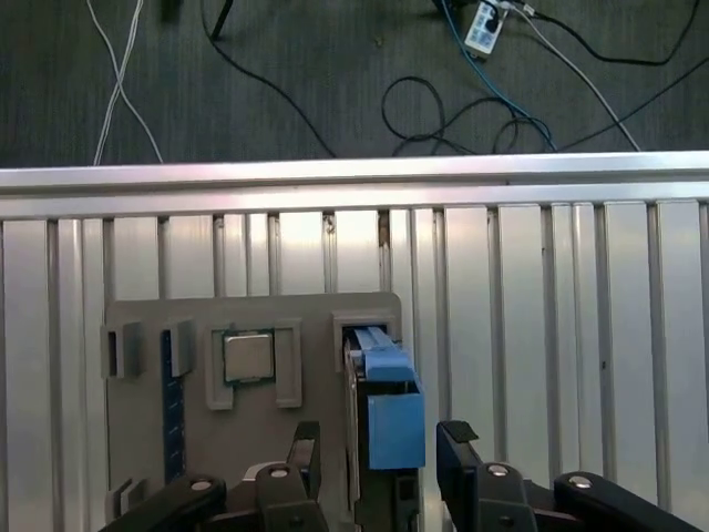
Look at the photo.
Compute the norm of the vector from the small square chip at (248, 357) to the grey holder at (317, 316). Roughly is fine.
Answer:
~54 mm
Compute the norm of the vector from the disk at (389, 417) to the slatted table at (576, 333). Roughly is fine.
Answer:
~225 mm
Which one is closer up, the disk or the grey holder?
Answer:
The disk
Let's figure out how wide the small square chip is. Roughly is fine.
Answer:
~32 mm
